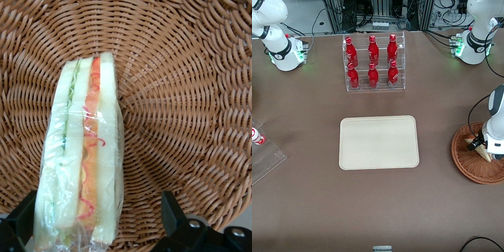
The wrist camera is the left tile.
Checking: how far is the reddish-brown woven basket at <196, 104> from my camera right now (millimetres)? 203 mm
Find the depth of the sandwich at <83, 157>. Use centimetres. 13.0 cm
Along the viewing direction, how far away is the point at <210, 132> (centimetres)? 20.7 cm
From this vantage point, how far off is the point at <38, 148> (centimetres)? 22.4 cm
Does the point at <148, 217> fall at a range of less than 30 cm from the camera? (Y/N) Y
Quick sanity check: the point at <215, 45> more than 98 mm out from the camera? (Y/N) Y
